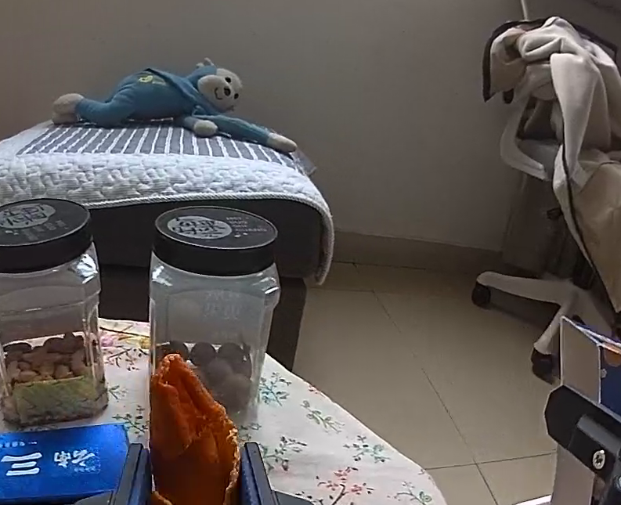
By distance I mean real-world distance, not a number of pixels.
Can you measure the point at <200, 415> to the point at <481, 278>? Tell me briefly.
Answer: Looks like 1.348m.
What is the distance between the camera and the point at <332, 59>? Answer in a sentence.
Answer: That's 1.184m.
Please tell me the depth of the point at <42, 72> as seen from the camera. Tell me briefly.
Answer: Estimated at 1.000m.
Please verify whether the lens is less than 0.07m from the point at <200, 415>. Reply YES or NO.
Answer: NO.
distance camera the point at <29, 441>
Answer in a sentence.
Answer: I'd say 0.262m.
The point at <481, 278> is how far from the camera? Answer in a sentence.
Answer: It's about 1.344m away.
